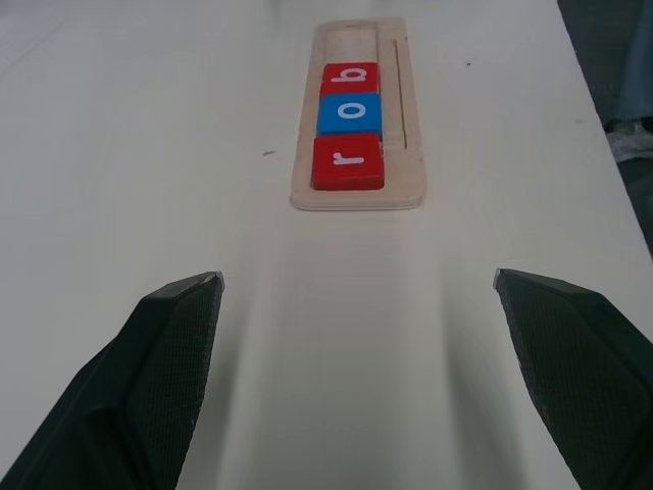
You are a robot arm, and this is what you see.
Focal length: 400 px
[request] quick q: the spot at pixel (x=156, y=326) under 4.2 cm from the cam? Return a boolean.
[reply] false
[request] distance from camera to the spot at pixel (x=387, y=93) (cm)? Leave out the unit.
[reply] 21.6
[request] what is distance of the spot at pixel (x=408, y=468) to the camera
Use cm. Leave out the unit.
[reply] 11.8
[request] For the log: distance between the spot at pixel (x=397, y=287) and the spot at pixel (x=156, y=326) (cm)? Leave out the unit.
[reply] 10.1
[request] Depth reading at the spot at pixel (x=397, y=287) (cm)? Leave out the unit.
[reply] 15.3
[request] How far is the spot at pixel (x=454, y=301) to the spot at pixel (x=402, y=249) (cm)? Leave out the unit.
[reply] 3.0
[request] Looking at this photo, what's the depth of the spot at pixel (x=397, y=284) (cm)? Leave out the unit.
[reply] 15.4
